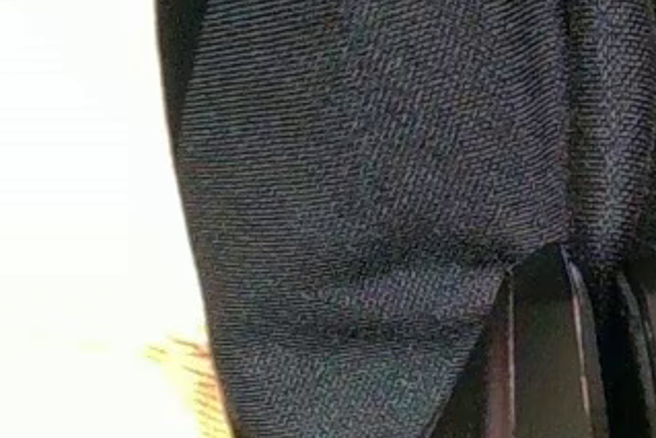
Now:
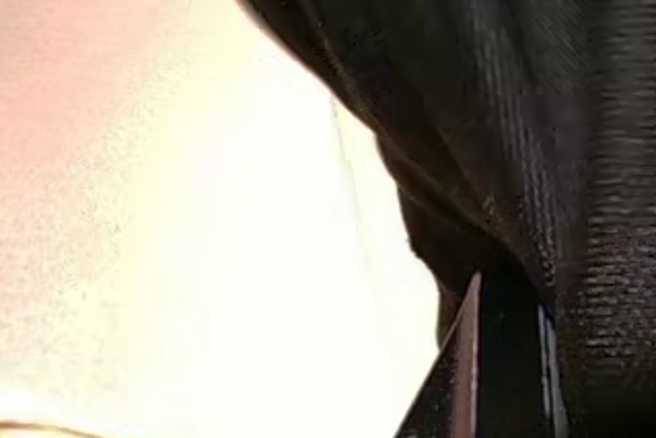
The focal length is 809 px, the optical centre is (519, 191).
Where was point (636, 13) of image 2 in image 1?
moved
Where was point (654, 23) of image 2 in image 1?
moved
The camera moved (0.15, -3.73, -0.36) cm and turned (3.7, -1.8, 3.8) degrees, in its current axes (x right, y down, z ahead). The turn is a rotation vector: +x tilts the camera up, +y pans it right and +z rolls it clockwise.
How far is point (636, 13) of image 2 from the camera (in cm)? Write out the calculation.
Match in image 1: it moved, so can't triangulate
Depth ≈ 8.3 cm
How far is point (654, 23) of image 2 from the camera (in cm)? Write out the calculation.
Match in image 1: it moved, so can't triangulate
Depth ≈ 8.3 cm
